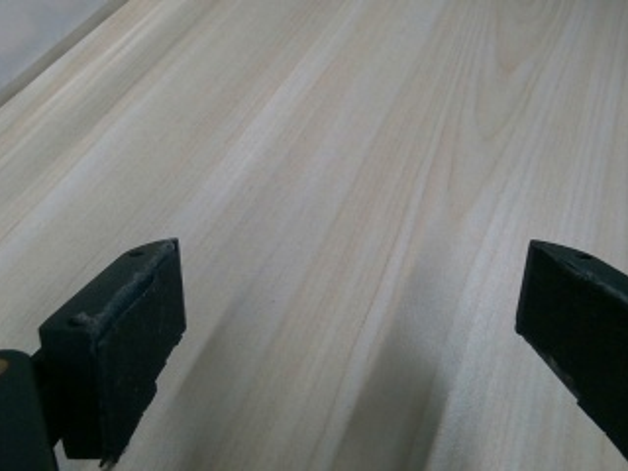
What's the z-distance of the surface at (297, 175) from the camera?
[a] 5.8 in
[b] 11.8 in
a
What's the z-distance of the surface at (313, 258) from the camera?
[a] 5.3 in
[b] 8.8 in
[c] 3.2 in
a
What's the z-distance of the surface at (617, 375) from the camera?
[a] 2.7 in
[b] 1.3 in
a
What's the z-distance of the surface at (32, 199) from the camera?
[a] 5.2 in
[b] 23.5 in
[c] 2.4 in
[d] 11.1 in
a
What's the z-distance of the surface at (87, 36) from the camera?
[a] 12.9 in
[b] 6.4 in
b
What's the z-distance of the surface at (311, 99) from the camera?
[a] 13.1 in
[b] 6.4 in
b
